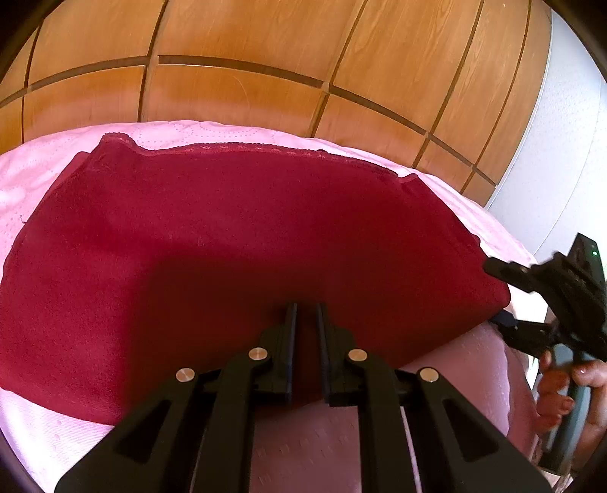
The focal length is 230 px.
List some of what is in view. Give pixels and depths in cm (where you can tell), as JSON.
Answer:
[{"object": "white wall", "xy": [562, 152]}, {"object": "pink bed cover", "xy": [38, 178]}, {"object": "dark red garment", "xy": [228, 235], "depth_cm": 14.3}]

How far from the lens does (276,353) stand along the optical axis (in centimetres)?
7.8

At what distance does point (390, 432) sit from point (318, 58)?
0.572m

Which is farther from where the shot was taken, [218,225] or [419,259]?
[419,259]

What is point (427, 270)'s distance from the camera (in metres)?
0.179

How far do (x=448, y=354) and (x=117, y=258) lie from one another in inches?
8.89

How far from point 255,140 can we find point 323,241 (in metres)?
0.259

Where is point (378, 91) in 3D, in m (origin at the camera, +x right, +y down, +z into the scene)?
(0.190, -0.407, 0.465)

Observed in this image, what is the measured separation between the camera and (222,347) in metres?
0.094

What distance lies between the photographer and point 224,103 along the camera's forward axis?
394mm

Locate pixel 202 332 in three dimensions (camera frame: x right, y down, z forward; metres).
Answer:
(-0.047, 0.037, 0.096)

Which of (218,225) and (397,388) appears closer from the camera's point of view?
(397,388)

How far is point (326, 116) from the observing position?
48.7cm

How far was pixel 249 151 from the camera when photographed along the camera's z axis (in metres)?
0.216

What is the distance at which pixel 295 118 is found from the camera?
47.3 centimetres

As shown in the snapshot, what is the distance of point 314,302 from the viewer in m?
0.128

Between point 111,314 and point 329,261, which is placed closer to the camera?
point 111,314

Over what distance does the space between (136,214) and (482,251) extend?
0.362 metres
